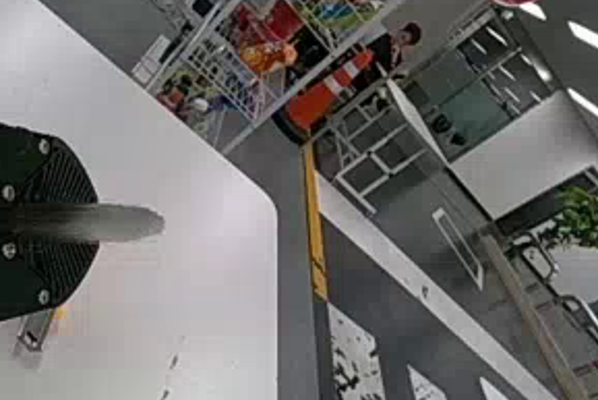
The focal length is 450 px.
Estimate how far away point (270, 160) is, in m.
2.854
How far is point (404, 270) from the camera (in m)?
3.470
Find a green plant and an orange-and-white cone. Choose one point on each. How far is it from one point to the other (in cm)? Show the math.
Green plant: at (578, 229), depth ≈ 629.9 cm
Orange-and-white cone: at (309, 106), depth ≈ 320.5 cm
Difference in the image plane ≈ 440.1 cm
Depth difference = 629.9 - 320.5 = 309.4 cm
Straight-line distance = sqrt(difference in the image plane^2 + depth difference^2) = sqrt(440.1^2 + 309.4^2) = 538.0 cm
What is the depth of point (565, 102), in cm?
595.4
